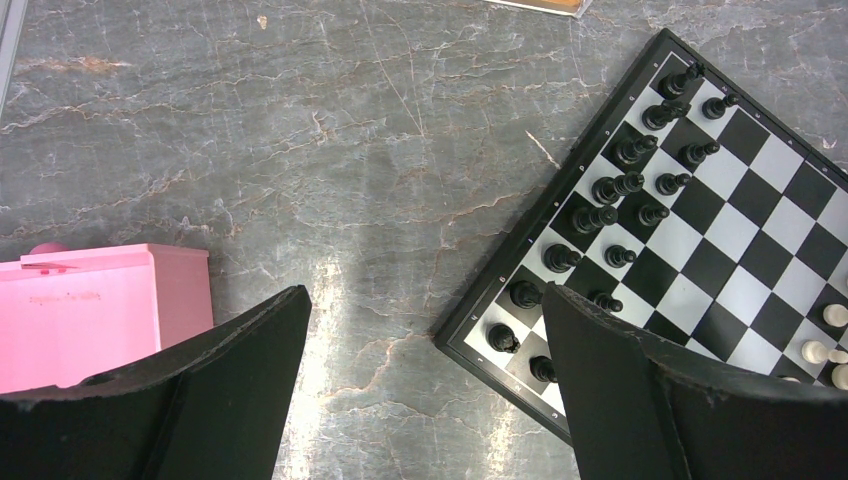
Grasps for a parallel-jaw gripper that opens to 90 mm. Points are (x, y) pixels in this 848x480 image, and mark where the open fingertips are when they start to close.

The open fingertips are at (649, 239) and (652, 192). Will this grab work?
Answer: Yes

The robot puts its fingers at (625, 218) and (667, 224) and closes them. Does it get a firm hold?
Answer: Yes

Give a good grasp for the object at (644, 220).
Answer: [[635, 224], [660, 203]]

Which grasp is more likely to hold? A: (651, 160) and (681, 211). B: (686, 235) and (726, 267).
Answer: A

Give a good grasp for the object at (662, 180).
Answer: [[648, 175], [690, 193]]

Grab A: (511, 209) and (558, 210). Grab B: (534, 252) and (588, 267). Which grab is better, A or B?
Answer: B

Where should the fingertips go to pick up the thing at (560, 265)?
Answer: [[537, 257], [584, 258]]

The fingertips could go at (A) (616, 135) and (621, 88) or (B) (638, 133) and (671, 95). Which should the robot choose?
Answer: B

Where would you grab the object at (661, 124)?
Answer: [[636, 100], [678, 134]]

